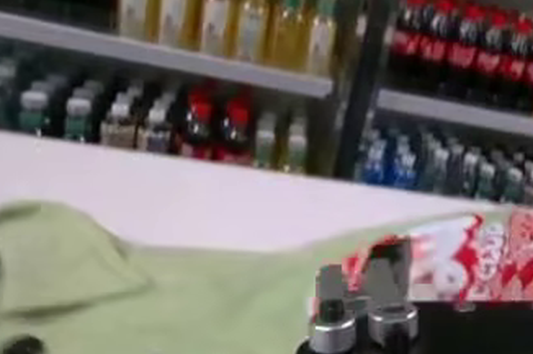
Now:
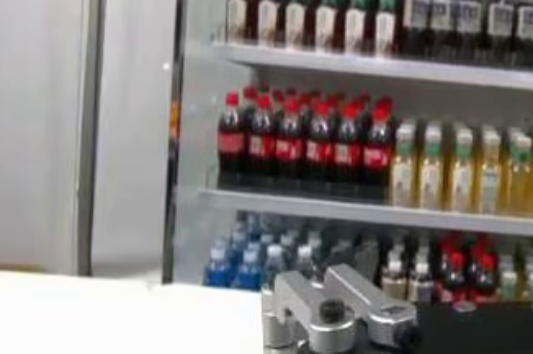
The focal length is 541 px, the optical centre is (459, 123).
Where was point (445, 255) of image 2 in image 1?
[193, 105]
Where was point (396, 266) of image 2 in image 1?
[121, 110]
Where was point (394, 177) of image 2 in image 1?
[124, 0]
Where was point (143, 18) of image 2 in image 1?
out of view
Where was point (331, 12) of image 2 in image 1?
out of view
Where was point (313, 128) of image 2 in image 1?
out of view
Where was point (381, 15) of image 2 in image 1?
out of view
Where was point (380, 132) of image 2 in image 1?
out of view
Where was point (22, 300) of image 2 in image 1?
out of view
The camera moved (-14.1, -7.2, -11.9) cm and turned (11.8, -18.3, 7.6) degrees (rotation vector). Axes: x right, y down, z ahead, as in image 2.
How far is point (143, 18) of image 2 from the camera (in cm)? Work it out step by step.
Match in image 1: out of view, so can't triangulate
Estimated depth ≈ 190.1 cm
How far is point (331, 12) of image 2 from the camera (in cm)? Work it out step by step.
Match in image 1: out of view, so can't triangulate
Estimated depth ≈ 132.7 cm
